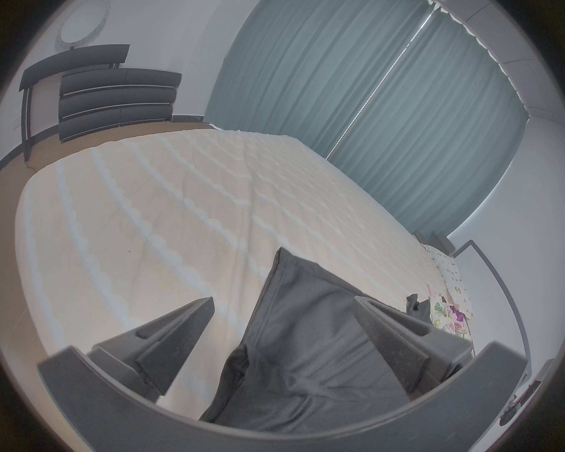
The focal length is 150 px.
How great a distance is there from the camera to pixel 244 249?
0.21 meters

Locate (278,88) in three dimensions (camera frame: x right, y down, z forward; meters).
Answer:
(-0.032, -1.358, 1.185)

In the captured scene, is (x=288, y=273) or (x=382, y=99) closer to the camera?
(x=288, y=273)

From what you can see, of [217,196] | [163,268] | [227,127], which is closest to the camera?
[163,268]

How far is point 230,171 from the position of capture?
331mm

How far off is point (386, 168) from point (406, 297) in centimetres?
133.1

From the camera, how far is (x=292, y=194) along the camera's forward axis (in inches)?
15.53

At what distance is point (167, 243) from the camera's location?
15.6 cm

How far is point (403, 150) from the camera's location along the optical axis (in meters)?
1.09

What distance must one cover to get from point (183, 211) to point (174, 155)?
17.0cm

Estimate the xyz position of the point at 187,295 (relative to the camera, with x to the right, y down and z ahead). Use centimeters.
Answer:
(-9.7, 7.0, 13.3)

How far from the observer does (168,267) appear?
140 millimetres

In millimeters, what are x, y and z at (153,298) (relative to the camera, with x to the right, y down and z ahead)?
(-124, 70, 112)

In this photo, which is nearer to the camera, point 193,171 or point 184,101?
point 193,171

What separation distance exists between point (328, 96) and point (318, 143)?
463mm

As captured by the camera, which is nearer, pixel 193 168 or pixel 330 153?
pixel 193 168

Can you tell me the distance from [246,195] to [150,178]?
0.575 ft

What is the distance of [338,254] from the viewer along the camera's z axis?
31.7cm

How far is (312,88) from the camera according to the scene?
1.10 metres

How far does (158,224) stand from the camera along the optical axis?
0.16 m

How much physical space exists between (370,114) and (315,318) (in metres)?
1.59

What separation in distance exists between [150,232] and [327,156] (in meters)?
1.55

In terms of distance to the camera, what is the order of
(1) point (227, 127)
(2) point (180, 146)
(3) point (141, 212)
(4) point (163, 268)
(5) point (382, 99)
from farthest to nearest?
(1) point (227, 127) > (5) point (382, 99) > (2) point (180, 146) > (3) point (141, 212) > (4) point (163, 268)
